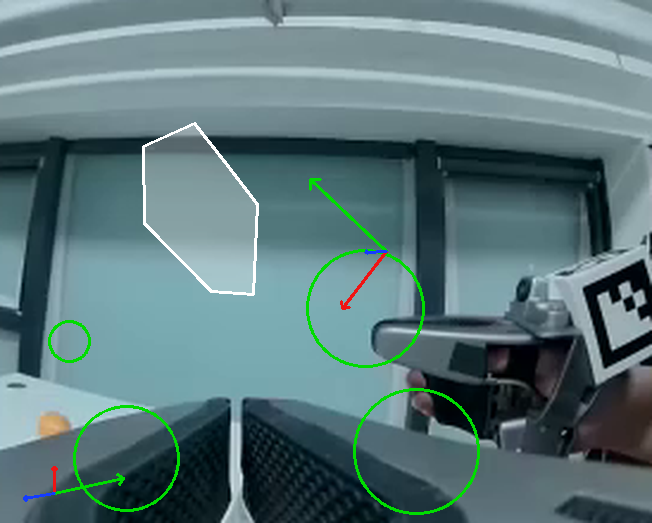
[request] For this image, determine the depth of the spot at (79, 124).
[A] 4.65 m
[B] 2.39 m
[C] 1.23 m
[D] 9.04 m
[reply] [C]
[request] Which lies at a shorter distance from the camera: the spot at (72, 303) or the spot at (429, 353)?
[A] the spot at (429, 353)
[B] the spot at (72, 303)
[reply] [A]
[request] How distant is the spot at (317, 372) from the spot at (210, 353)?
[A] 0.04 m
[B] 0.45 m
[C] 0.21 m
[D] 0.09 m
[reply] [B]
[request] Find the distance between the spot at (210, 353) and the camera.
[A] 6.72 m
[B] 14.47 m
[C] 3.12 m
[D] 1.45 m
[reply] [D]
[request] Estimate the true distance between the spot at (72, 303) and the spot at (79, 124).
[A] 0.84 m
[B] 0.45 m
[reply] [A]
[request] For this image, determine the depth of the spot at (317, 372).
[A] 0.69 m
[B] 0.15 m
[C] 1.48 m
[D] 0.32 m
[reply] [C]
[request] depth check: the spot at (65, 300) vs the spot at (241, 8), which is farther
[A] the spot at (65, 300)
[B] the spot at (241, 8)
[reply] [A]
